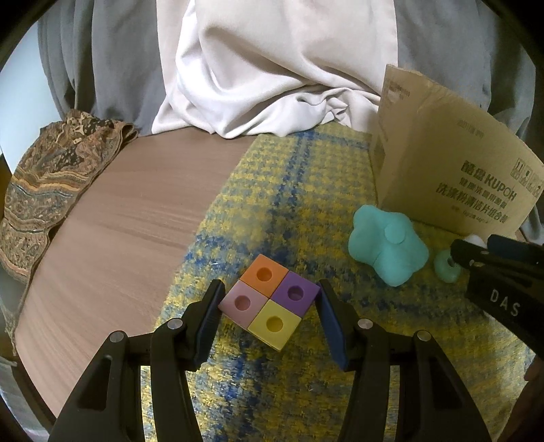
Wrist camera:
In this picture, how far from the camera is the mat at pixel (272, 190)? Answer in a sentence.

It's about 23.2 centimeters away.

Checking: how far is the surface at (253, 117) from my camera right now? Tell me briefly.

Depth: 31.9 centimeters.

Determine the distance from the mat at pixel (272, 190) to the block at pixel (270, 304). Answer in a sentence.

They're about 15.6 centimeters apart.

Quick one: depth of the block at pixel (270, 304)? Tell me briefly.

10.0 centimeters, roughly.

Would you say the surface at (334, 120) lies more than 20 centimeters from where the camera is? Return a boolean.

true

